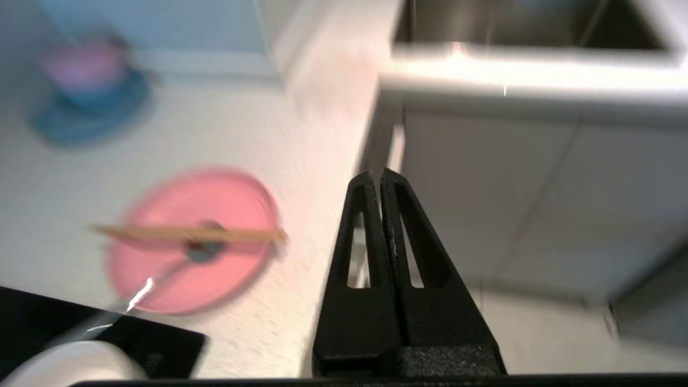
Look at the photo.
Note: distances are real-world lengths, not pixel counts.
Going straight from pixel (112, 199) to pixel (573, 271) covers 115.1 cm.
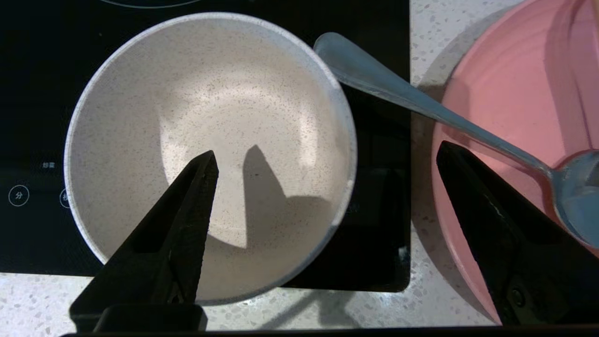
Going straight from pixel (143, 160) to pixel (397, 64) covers 14.9 cm.
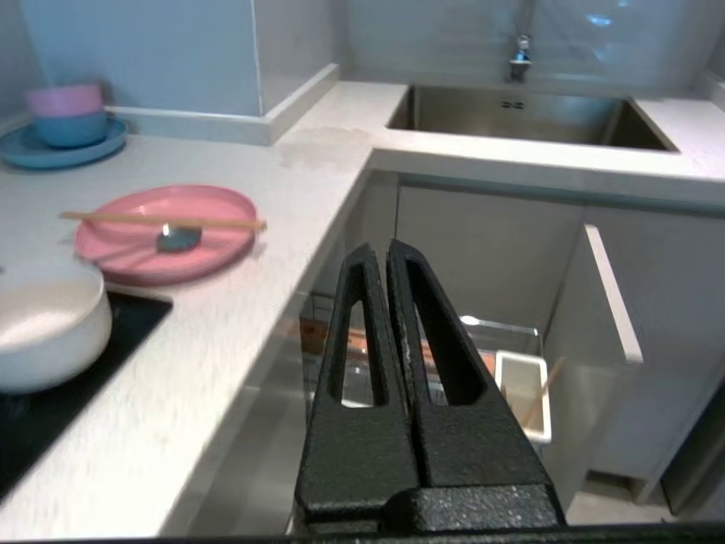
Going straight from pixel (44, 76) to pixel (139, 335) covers 71.1 cm.
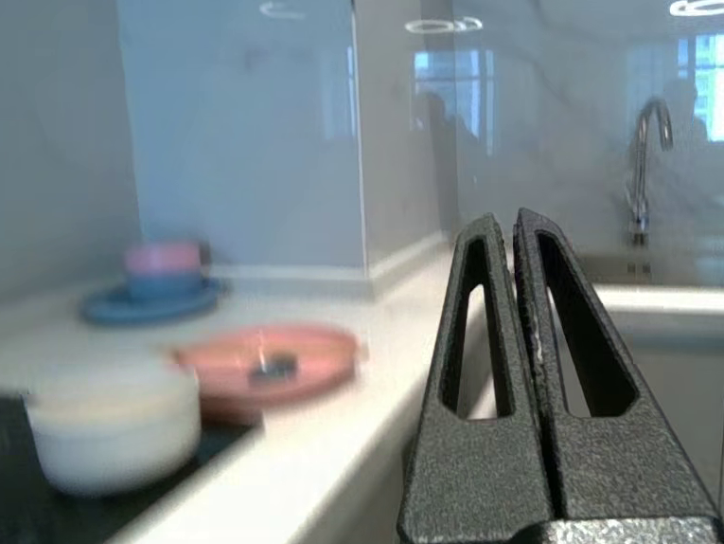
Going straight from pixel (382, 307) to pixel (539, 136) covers 73.5 cm.
